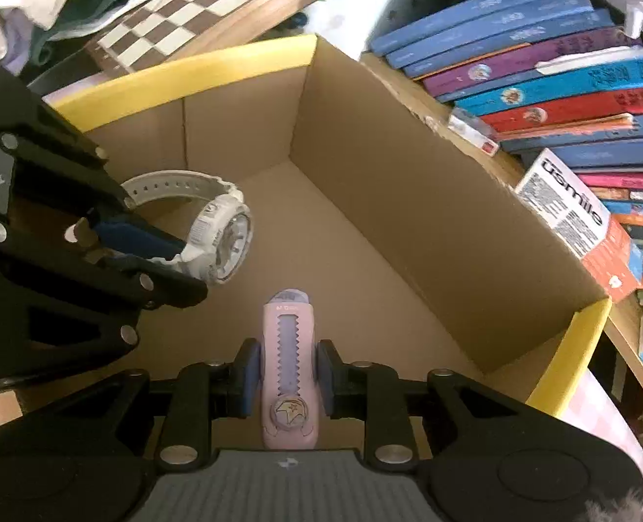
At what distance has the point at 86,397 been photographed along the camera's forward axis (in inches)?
2.81

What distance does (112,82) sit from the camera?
14.7 cm

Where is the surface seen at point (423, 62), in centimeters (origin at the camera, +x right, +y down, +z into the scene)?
(11.3, -21.0, 33.8)

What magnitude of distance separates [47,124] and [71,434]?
125mm

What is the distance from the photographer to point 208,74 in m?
0.19

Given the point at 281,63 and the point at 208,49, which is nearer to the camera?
the point at 281,63

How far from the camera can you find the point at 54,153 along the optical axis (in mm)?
112

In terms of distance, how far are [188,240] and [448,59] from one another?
1.039 feet

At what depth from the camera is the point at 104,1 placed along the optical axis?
288 millimetres

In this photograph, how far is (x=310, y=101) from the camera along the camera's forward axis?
241 mm

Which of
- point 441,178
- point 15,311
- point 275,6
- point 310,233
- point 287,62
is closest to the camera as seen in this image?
point 15,311

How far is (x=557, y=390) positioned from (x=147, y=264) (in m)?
0.17

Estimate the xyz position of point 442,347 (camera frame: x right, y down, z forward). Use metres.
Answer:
(0.084, 0.058, 0.237)

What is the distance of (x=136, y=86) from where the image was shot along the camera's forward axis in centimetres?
15.7

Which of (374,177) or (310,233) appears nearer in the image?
(374,177)

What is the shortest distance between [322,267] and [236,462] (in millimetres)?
201

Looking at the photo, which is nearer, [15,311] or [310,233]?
[15,311]

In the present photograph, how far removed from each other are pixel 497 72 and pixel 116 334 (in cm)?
36.1

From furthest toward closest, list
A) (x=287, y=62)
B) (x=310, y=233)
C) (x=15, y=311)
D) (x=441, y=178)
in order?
(x=310, y=233)
(x=287, y=62)
(x=441, y=178)
(x=15, y=311)

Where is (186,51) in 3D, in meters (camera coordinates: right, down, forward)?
(-0.116, -0.187, 0.271)

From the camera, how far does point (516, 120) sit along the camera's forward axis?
0.982ft

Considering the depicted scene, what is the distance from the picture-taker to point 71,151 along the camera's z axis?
0.12 m
